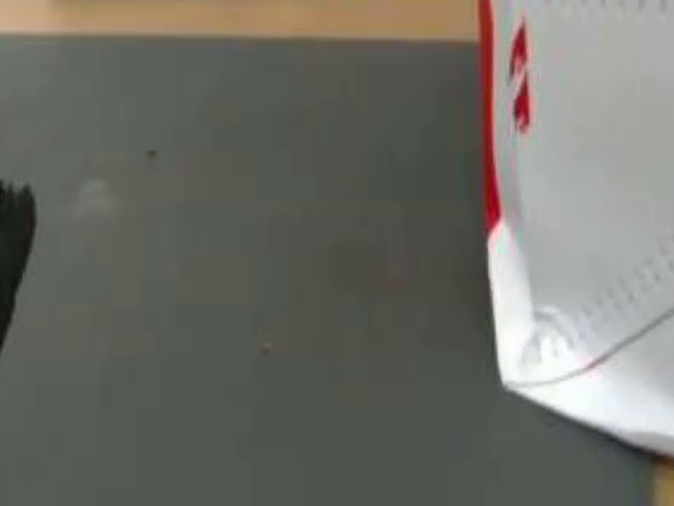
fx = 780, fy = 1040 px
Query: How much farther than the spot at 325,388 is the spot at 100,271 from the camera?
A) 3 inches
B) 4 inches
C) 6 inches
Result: A
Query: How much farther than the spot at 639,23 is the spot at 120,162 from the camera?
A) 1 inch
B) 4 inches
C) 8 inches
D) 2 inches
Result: C
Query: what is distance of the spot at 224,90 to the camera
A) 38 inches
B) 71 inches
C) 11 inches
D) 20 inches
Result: D
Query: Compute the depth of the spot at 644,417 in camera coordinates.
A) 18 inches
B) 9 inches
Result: B
